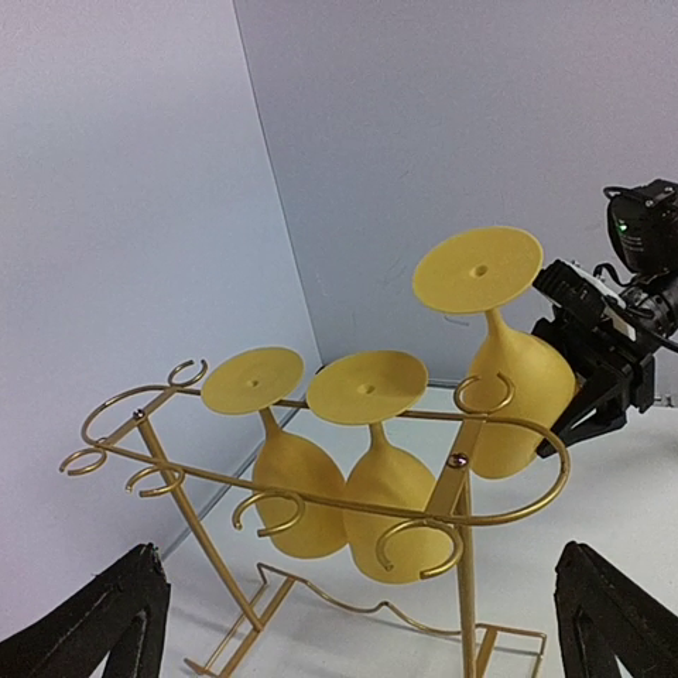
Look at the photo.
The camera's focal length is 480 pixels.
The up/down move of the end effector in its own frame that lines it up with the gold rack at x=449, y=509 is 6.5 centimetres down.
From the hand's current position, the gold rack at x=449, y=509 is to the right.
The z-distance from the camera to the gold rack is 19.5 centimetres.
